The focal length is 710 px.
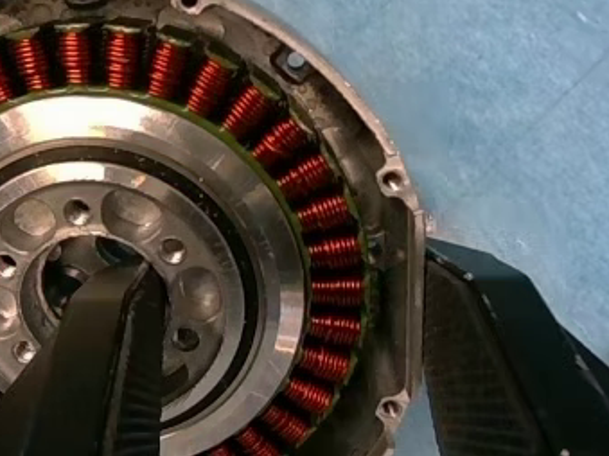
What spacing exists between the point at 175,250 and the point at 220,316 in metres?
0.011

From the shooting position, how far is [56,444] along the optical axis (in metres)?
0.063

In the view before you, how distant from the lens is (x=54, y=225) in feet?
0.316

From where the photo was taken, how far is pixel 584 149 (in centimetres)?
12.8

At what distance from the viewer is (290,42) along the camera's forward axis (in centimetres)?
9.4

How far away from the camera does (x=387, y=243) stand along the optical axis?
103mm

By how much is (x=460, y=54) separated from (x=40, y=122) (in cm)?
7.4

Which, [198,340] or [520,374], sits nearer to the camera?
[520,374]

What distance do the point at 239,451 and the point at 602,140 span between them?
8.0cm

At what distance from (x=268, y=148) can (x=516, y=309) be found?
0.123 feet

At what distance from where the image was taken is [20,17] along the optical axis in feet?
0.314

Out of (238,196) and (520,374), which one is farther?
(238,196)

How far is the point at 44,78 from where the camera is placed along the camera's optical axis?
0.309 ft

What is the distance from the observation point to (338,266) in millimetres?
103

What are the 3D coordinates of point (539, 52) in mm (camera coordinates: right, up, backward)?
(40, 30, -127)

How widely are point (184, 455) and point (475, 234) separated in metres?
0.063

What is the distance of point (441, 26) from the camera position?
0.127m

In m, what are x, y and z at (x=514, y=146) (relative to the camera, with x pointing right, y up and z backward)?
(0.036, 0.014, -0.129)

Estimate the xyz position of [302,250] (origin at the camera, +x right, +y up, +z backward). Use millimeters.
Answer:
(-1, -3, -100)

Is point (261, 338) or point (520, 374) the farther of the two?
point (261, 338)

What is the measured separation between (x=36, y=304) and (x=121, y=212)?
0.020m
